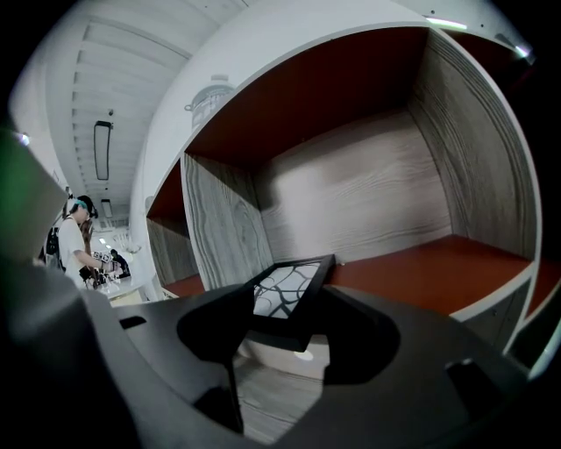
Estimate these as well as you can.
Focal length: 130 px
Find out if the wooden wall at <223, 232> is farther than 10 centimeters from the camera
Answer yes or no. yes
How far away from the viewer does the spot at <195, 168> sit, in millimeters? 147 millimeters
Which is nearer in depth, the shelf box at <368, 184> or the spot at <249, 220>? the shelf box at <368, 184>
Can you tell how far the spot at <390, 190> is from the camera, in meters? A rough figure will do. 0.15 meters
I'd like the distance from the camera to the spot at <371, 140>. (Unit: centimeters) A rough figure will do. 15 centimeters
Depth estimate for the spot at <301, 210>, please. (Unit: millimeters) 213 millimeters
